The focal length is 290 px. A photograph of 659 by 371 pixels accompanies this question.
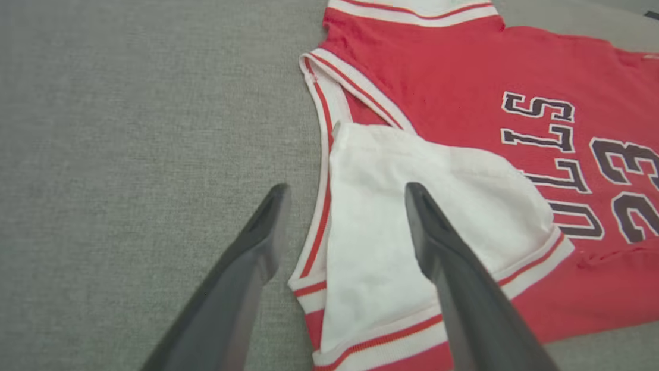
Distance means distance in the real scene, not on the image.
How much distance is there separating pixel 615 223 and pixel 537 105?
4.01 inches

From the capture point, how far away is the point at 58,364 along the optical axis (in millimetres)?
126

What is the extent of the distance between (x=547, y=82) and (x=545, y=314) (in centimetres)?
19.4

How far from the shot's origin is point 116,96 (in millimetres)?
177

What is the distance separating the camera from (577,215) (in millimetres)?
189

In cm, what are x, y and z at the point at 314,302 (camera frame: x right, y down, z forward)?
(-0.7, 5.7, 14.4)

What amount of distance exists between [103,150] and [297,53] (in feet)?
0.458

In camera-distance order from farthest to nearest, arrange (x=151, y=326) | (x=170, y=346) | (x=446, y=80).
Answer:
(x=446, y=80) → (x=151, y=326) → (x=170, y=346)

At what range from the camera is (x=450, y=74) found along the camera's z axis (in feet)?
0.735

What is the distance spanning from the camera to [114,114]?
0.171 meters

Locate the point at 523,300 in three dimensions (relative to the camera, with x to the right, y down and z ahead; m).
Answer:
(0.106, 0.063, 0.157)

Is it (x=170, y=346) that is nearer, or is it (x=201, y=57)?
(x=170, y=346)

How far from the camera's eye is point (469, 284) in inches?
2.62

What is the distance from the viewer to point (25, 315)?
13.0 centimetres

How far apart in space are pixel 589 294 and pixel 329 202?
0.164 meters

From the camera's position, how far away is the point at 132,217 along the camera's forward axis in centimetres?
15.2

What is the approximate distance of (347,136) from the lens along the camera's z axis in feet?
0.575

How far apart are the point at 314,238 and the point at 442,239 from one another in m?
0.089

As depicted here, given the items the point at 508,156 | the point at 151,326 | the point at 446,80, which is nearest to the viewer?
the point at 151,326

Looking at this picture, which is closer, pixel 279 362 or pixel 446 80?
pixel 279 362

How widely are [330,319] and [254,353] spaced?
4.0cm

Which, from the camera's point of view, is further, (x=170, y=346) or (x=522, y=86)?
(x=522, y=86)

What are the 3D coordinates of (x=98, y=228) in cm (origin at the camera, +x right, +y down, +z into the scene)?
(-11.7, 2.2, 14.7)
